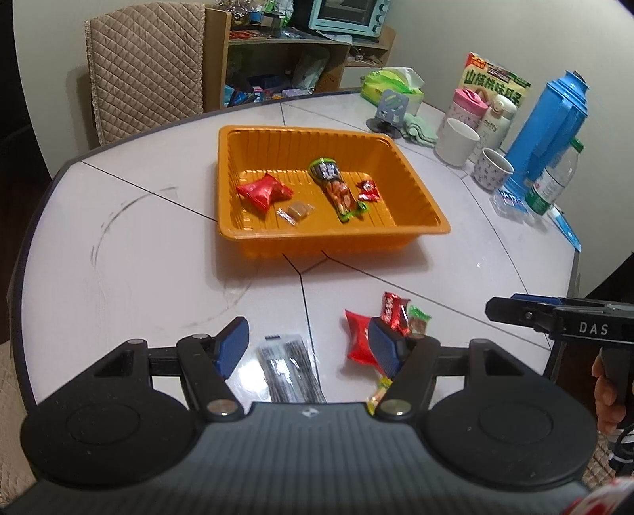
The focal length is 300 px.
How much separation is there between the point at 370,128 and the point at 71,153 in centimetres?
129.2

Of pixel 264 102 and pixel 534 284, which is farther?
pixel 264 102

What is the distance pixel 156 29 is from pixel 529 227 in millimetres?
1249

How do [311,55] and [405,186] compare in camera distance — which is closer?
[405,186]

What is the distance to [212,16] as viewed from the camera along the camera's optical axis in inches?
29.02

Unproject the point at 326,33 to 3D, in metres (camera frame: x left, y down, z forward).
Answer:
(-0.074, -0.952, 1.038)

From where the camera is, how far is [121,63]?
2.283 ft

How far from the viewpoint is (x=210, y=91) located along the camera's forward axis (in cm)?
96.1

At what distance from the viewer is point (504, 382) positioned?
60mm

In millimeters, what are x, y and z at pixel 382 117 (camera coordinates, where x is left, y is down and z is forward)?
(-155, -282, 571)

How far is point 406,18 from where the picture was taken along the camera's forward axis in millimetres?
1057

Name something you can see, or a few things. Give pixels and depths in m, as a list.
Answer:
- white table [119, 258]: 0.301 m
- orange tray [329, 234]: 0.294 m
- long green sausage pack [335, 190]: 0.409 m
- grey sachet [287, 367]: 0.247 m

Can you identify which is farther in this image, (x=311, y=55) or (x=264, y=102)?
(x=311, y=55)

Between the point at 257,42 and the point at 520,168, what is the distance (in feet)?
2.979

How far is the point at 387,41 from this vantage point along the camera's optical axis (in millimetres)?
1198

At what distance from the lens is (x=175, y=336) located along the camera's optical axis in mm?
265

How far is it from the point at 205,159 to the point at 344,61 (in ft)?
3.424

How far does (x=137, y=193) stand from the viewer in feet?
1.206
